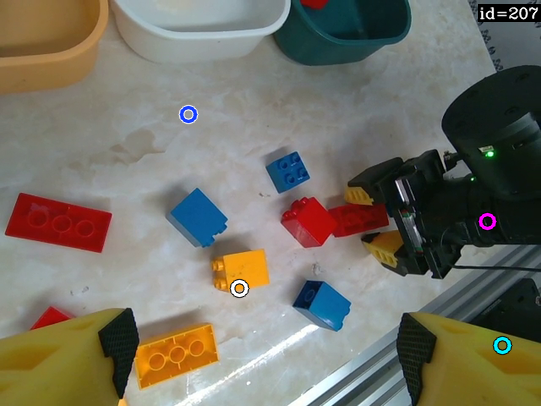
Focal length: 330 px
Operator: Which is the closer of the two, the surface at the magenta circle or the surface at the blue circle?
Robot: the surface at the magenta circle
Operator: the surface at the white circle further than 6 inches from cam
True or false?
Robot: true
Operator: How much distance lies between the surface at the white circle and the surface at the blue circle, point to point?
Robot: 7 inches
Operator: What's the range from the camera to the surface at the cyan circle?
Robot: 3 inches
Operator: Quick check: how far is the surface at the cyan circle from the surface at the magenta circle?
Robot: 8 inches
